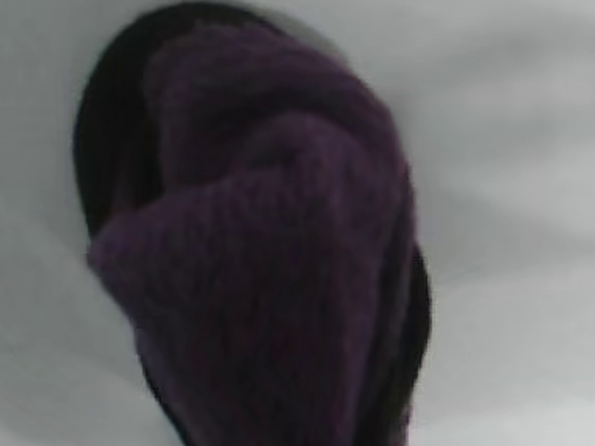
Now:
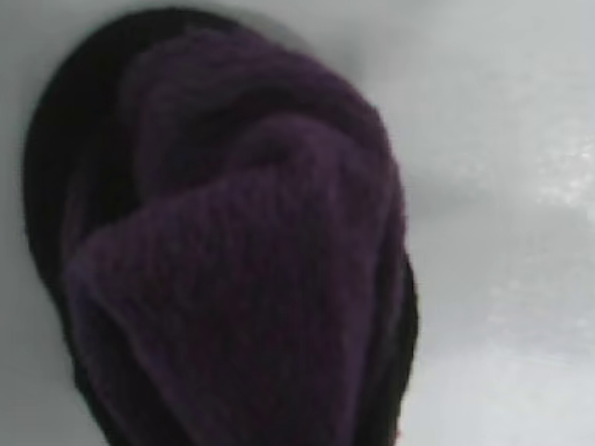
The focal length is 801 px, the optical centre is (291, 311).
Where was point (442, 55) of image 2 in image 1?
out of view
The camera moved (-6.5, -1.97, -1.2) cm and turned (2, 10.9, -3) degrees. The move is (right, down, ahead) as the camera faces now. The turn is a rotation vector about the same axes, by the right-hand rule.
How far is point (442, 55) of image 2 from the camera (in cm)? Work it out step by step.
Same point in image 1: out of view, so can't triangulate
Estimated depth ~ 12.7 cm
